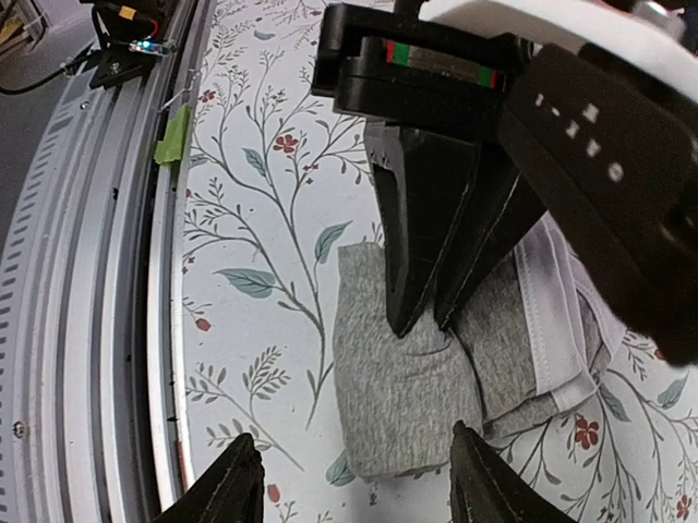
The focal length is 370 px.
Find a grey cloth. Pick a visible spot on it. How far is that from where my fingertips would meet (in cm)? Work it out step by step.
Where the fingertips would meet: pixel (355, 448), depth ≈ 9.3 cm
Grey cloth: pixel (398, 398), depth ≈ 12.3 cm
Forward = object depth - fingertip depth = 12.3 - 9.3 = 3.0 cm
Right of the fingertips ≈ 1.5 cm
Down from the fingertips ≈ -0.4 cm
Distance = √(forward² + right² + down²) = √(3.0² + 1.5² + (-0.4)²) = 3.4 cm
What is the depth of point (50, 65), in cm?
32.9
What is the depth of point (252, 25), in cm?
30.5
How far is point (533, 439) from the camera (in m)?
0.141
